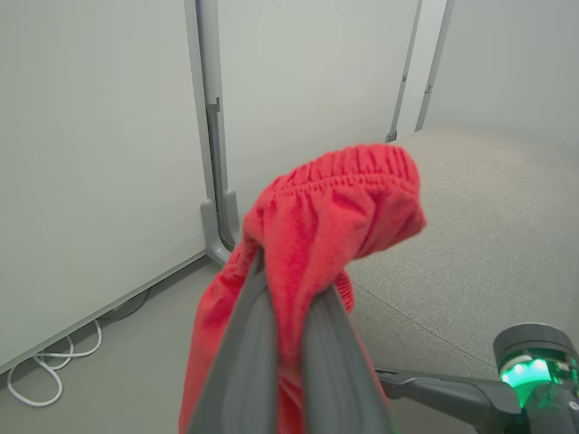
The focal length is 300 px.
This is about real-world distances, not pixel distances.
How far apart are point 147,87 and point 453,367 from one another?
69.1 cm

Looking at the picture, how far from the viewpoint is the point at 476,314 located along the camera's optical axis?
36.4 cm

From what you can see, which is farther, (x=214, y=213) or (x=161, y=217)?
(x=214, y=213)

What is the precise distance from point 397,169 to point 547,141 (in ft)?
4.868

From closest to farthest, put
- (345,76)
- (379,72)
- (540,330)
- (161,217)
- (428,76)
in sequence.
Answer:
(540,330) → (161,217) → (345,76) → (379,72) → (428,76)

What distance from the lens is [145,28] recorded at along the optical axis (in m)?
0.533

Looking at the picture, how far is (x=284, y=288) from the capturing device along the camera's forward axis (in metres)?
0.069

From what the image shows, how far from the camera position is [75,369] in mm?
646

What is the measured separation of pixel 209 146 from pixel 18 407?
682mm

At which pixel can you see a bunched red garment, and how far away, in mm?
(332,205), 70 mm

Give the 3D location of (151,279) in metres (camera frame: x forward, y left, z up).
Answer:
(0.771, 0.358, -0.162)

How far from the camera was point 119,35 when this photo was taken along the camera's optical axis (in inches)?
20.00

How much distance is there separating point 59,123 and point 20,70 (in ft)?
0.304

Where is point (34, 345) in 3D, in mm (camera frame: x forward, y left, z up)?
(606, 531, -269)

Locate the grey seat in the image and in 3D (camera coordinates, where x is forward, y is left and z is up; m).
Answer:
(483,242), at (0.468, -0.317, -0.041)

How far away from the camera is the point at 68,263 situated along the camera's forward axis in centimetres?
59.7

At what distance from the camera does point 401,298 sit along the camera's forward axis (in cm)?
39.8

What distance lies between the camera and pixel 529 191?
2.042 ft

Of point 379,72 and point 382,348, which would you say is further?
point 379,72
